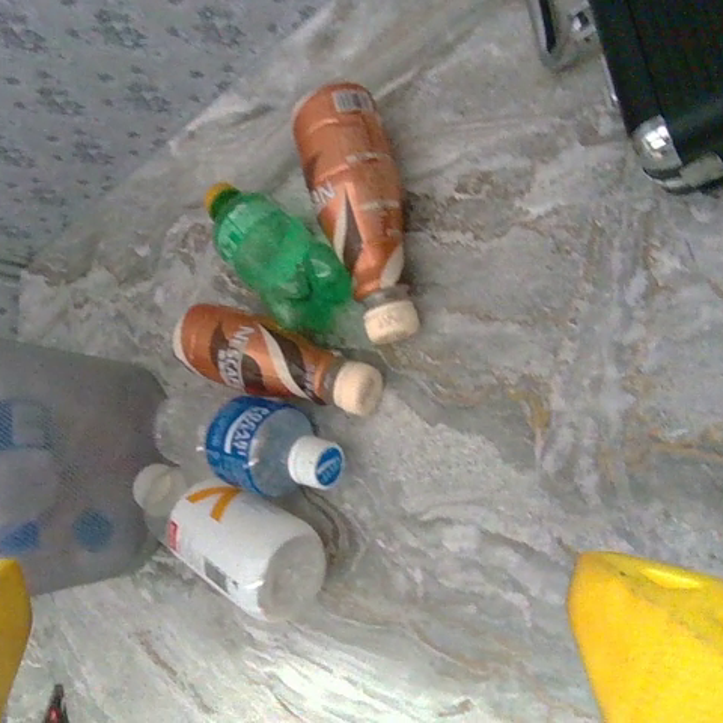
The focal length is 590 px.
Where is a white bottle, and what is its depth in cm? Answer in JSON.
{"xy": [258, 553], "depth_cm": 35.6}
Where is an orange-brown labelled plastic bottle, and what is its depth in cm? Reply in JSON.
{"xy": [353, 179], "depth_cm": 35.6}
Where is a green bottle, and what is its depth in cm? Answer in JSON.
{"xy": [292, 270], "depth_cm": 38.0}
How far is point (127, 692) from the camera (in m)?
0.545
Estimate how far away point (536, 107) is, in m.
0.332
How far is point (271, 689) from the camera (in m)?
0.419
